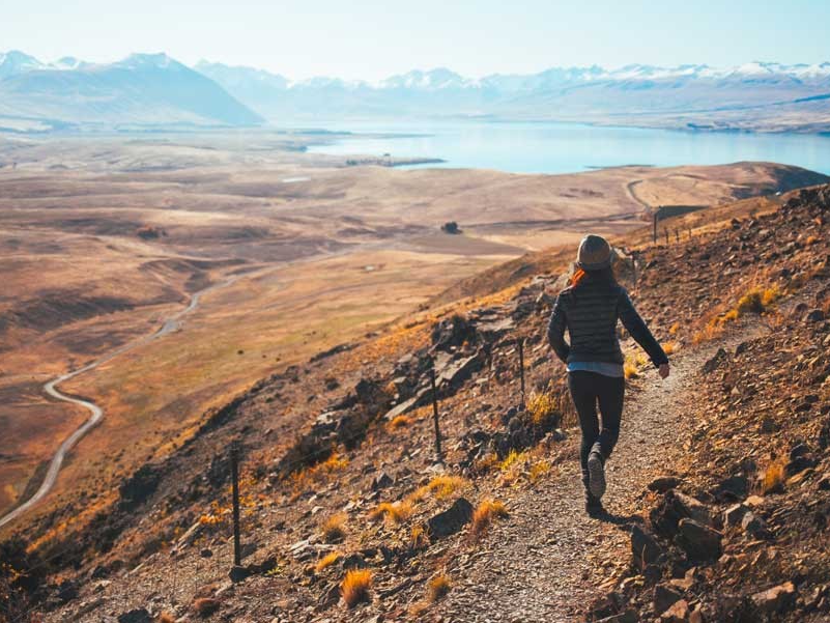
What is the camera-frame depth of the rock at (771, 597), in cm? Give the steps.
Edge pixels: (752, 603), (796, 587)
Physical size across the view ≈ 40.0 cm
Size in the image = √((796 − 752)² + (603 − 587)²) = 47 px
Focal length ≈ 700 px
Distance = focal length × physical size / size in the image = 700 × 40.0 / 47 = 595.7 cm
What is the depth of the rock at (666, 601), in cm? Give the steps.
Edge pixels: (654, 613), (680, 593)
Physical size across the view ≈ 31.2 cm
Size in the image = √((680 − 654)² + (613 − 593)²) = 33 px
Distance = focal length × physical size / size in the image = 700 × 31.2 / 33 = 661.8 cm
